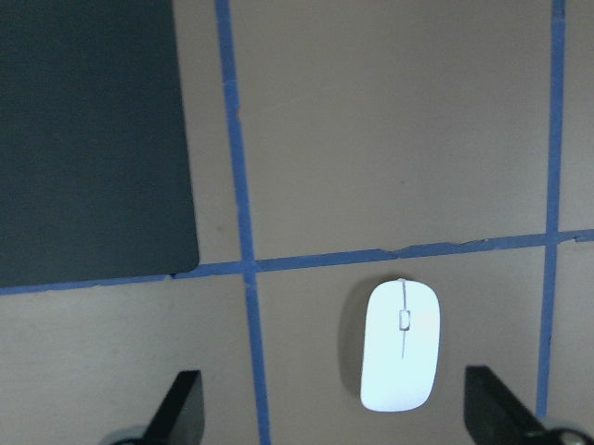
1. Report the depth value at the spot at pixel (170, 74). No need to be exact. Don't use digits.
thirty centimetres
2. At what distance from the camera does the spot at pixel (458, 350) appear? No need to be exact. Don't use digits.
thirty-six centimetres
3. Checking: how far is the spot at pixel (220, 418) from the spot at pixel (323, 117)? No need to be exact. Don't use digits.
twenty-six centimetres
